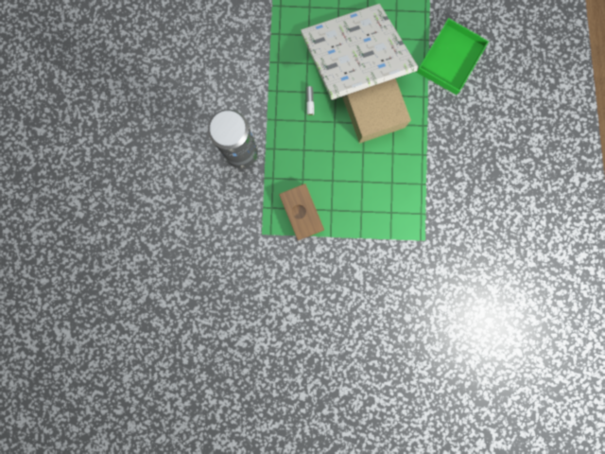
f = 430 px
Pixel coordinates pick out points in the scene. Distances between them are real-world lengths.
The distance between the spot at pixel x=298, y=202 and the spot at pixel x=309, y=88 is 7.2 inches.
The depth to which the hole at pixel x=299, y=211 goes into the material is 0.3 inches.
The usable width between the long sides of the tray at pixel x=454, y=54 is 2.8 inches.
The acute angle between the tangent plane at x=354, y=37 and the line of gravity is 68 deg.
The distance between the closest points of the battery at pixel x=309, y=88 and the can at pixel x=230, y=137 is 3.7 inches.
